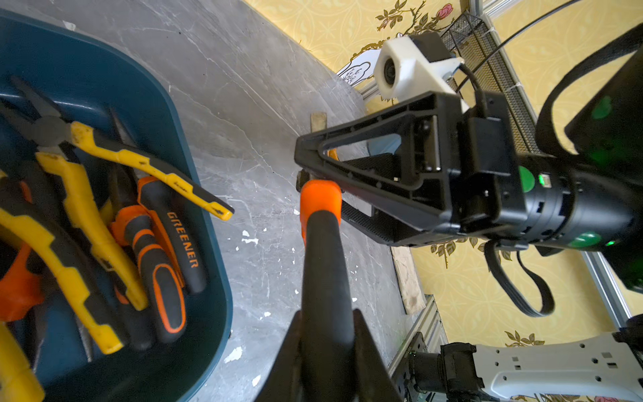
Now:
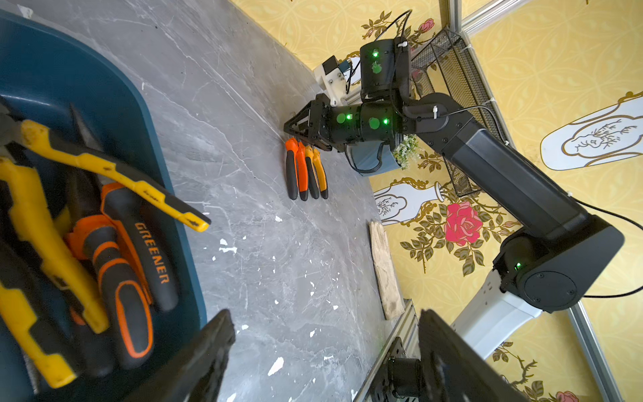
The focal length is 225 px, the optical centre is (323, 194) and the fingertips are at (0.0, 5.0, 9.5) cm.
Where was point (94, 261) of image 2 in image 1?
[133, 246]
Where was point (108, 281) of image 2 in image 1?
[146, 264]
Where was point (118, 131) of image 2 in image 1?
[150, 130]
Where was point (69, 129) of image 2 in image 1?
[109, 130]
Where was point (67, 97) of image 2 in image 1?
[106, 101]
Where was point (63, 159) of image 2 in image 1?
[105, 155]
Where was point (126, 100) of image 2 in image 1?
[156, 101]
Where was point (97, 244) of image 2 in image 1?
[136, 231]
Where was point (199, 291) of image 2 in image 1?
[225, 277]
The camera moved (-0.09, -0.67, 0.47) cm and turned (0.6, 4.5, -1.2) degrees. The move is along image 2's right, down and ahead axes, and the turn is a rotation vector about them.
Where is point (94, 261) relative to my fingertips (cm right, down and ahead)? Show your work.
Match in image 1: (133, 246)
Lens distortion: small
Without the rotation = (133, 246) rotated by (-0.6, -4.5, 1.2) degrees = (99, 248)
Disparity in y = 248 - 261 = -13 px
Pixels from centre = 248 - 194 = 54 px
Depth = (focal length * move down - pixels from centre * move ahead) / disparity = (225 * (-0.67) - 54 * 0.47) / (-13) = (-150.75 - 25.38) / (-13) = -176.13 / (-13) = 13.5 cm
Right of the camera ~ -13.8 cm
Down from the camera ~ 3.8 cm
From the fingertips = (right, down, depth) - fingertips = (-13.8, 3.8, 13.5) - (0.0, 5.0, 9.5) = (-13.8, -1.2, 4.0) cm
Would the fingertips close on that exact spot? no
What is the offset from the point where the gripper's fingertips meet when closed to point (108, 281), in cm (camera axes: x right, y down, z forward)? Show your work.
Match in image 1: (146, 264)
Lens distortion: small
Without the rotation = (146, 264) rotated by (-0.6, -4.5, 1.2) degrees = (113, 267)
Disparity in y = 267 - 281 = -14 px
Pixels from centre = 267 - 194 = 73 px
Depth = (focal length * move down - pixels from centre * move ahead) / disparity = (225 * (-0.67) - 73 * 0.47) / (-14) = (-150.75 - 34.31) / (-14) = -185.06 / (-14) = 13.2 cm
Right of the camera ~ -12.7 cm
Down from the camera ~ 4.8 cm
From the fingertips = (right, down, depth) - fingertips = (-12.7, 4.8, 13.2) - (0.0, 5.0, 9.5) = (-12.7, -0.2, 3.7) cm
Would the fingertips close on that exact spot? no
